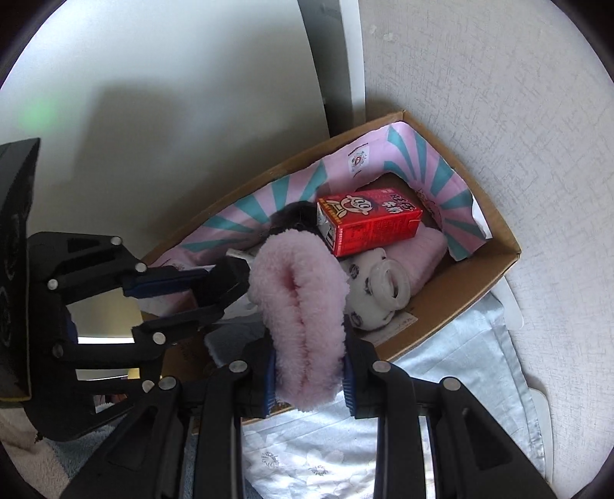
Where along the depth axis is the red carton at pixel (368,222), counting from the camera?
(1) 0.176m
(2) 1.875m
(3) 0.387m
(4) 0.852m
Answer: 1
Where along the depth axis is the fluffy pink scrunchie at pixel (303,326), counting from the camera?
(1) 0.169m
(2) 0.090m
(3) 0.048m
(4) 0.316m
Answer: 2
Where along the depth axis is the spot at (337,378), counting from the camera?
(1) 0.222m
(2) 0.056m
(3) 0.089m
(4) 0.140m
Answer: 3
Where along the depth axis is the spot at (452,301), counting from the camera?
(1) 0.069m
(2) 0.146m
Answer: 2
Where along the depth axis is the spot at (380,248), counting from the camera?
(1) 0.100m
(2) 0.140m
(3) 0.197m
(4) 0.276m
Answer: 3
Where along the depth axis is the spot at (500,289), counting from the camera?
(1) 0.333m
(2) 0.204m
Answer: 2
